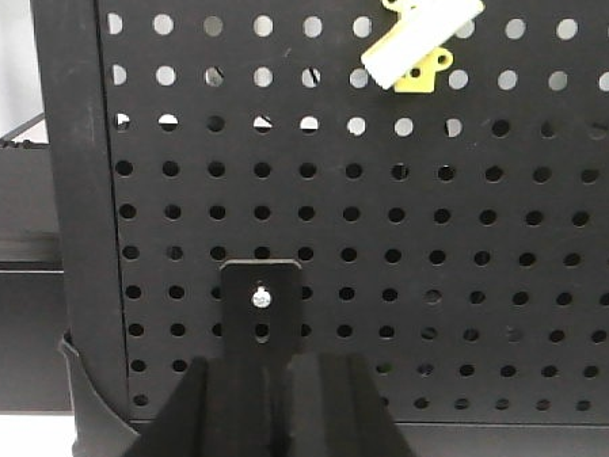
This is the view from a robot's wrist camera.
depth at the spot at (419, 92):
0.222 metres
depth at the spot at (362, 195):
0.235 metres
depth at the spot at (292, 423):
0.089 metres
